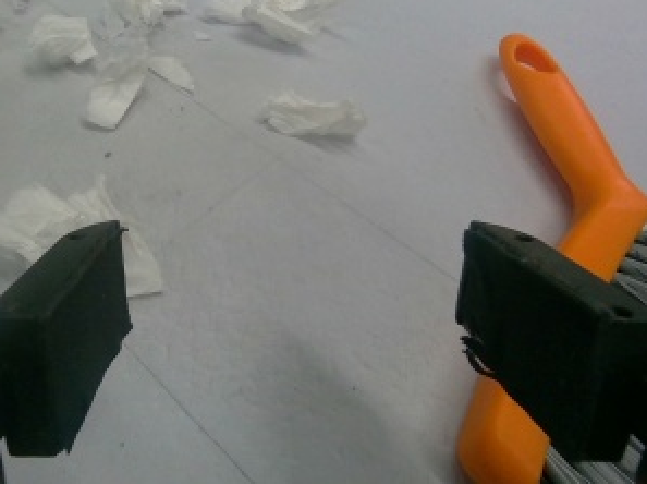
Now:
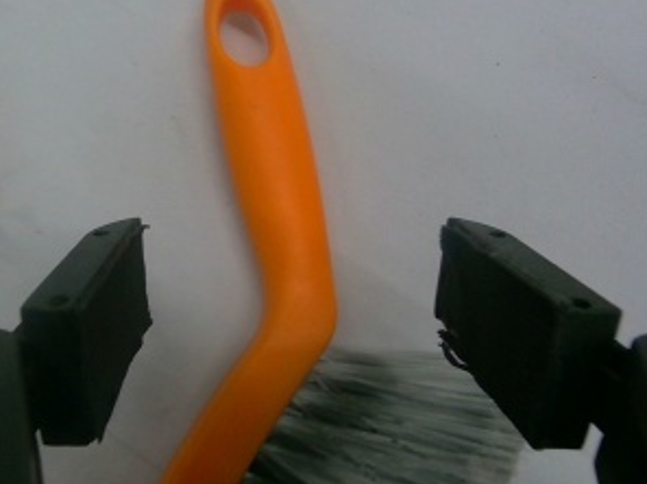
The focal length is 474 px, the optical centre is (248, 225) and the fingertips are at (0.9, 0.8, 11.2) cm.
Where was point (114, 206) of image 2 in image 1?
[440, 147]
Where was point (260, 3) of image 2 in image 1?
[536, 53]
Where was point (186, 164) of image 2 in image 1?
[489, 134]
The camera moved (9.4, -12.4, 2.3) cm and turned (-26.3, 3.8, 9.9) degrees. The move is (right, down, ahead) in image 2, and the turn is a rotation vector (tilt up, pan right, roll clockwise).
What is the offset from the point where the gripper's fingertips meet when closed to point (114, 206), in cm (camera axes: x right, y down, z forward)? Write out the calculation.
In image 1: (440, 147)
Lens distortion: small
Without the rotation = (440, 147) rotated by (26.3, -3.8, -9.9) degrees = (402, -148)
Parallax in y = -148 − 206 = -354 px
Pixels from centre = -148 − 225 = -373 px
Depth = (focal length × move down − pixels from centre × move ahead) ÷ parallax = (474 × (-12.4) − (-373) × 2.3) ÷ (-354) = (-5877.6 − (-857.9)) ÷ (-354) = -5019.7 ÷ (-354) = 14.2 cm
Right of the camera = (x − centre x) × depth ÷ focal length = (114 − 248) × 14.2 ÷ 474 = -4.0 cm
Down from the camera = (y − centre y) × depth ÷ focal length = (206 − 225) × 14.2 ÷ 474 = -0.6 cm
Offset = (right, down, depth) − fingertips = (-4.0, -0.6, 14.2) − (0.9, 0.8, 11.2) = (-4.9, -1.4, 3.0) cm
Between the fingers? no
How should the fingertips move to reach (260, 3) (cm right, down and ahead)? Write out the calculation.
In image 1: (536, 53)
Lens distortion: small
Without the rotation = (536, 53) rotated by (26.3, -3.8, -9.9) degrees = (527, -323)
Parallax in y = -323 − 3 = -326 px
Pixels from centre = -323 − 225 = -548 px
Depth = (focal length × move down − pixels from centre × move ahead) ÷ parallax = (474 × (-12.4) − (-548) × 2.3) ÷ (-326) = (-5877.6 − (-1260.4)) ÷ (-326) = -4617.2 ÷ (-326) = 14.2 cm
Right of the camera = (x − centre x) × depth ÷ focal length = (260 − 248) × 14.2 ÷ 474 = 0.4 cm
Down from the camera = (y − centre y) × depth ÷ focal length = (3 − 225) × 14.2 ÷ 474 = -6.7 cm
Offset = (right, down, depth) − fingertips = (0.4, -6.7, 14.2) − (0.9, 0.8, 11.2) = (-0.5, -7.5, 3.0) cm
Between the fingers? no
